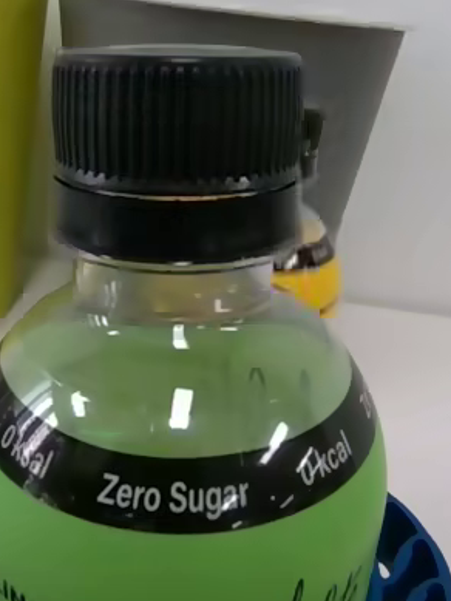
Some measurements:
**what depth is the spot at pixel column 440, row 410 at
Tell me briefly.**
It's roughly 42.1cm from the lens.

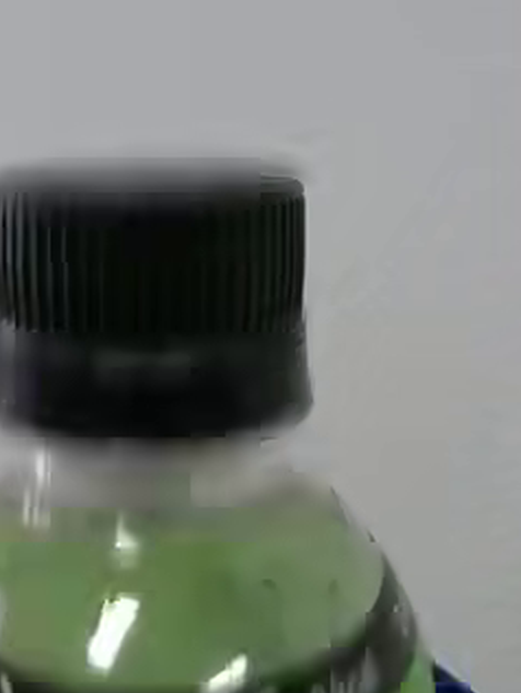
**what depth is the spot at pixel column 476, row 217 at
Tell me briefly.**
It's roughly 22.4cm from the lens.

